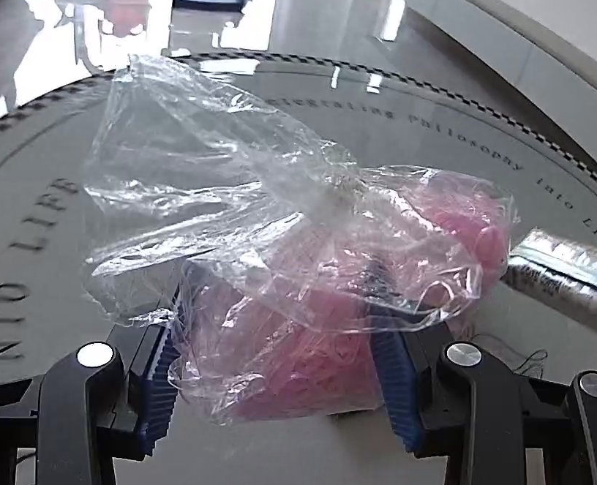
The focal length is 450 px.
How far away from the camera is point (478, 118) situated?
22.26 inches

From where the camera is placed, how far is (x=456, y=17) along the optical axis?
1693 millimetres

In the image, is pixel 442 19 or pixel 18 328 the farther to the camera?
pixel 442 19

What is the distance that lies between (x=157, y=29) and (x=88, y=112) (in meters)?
1.528

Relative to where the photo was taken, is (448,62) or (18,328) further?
(448,62)

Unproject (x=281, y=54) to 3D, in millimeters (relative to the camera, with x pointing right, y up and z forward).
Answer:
(-23, 255, 578)

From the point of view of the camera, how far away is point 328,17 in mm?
2190

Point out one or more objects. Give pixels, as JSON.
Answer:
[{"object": "clear plastic bag", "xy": [339, 288]}, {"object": "wrapper", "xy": [565, 281]}]

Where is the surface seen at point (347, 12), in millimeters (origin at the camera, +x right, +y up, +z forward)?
(295, 1300, 2336)

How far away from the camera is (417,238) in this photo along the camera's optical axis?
0.363 ft

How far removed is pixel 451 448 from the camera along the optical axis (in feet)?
0.230

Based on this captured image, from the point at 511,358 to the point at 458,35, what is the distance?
5.915ft

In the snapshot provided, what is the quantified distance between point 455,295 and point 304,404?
0.143 feet

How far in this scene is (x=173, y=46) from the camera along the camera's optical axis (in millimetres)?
1559

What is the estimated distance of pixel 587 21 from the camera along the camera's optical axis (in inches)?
51.99

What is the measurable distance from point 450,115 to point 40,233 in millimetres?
493

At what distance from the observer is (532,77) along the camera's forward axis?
1352 mm

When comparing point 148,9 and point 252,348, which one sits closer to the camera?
point 252,348
